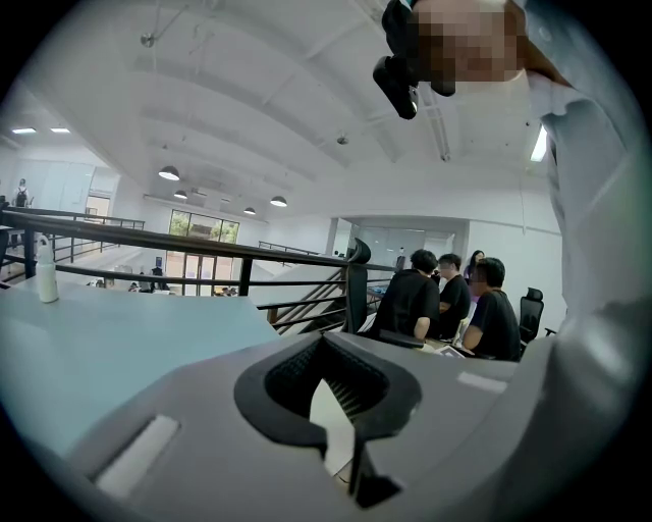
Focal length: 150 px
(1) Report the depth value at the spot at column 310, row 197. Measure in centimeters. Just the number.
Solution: 494.5
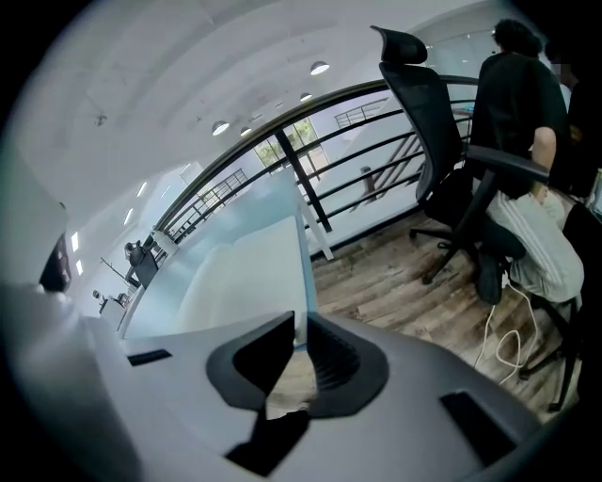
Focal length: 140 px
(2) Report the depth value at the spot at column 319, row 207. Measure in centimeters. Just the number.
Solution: 106.9
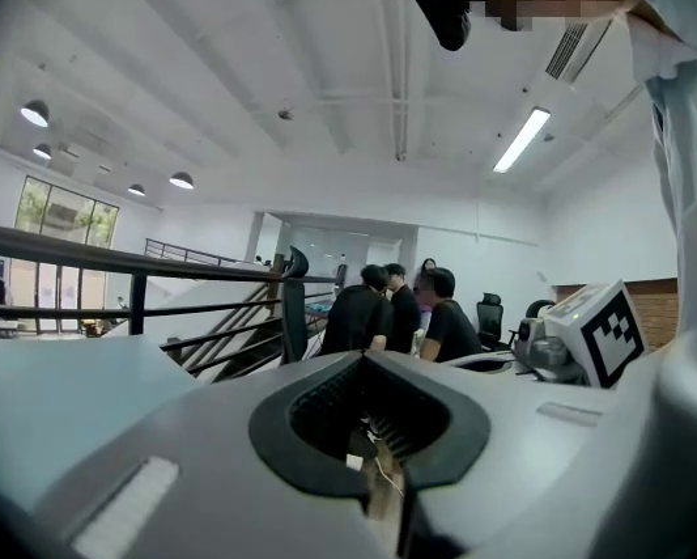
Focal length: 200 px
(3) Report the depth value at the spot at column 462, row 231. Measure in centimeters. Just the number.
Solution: 279.4
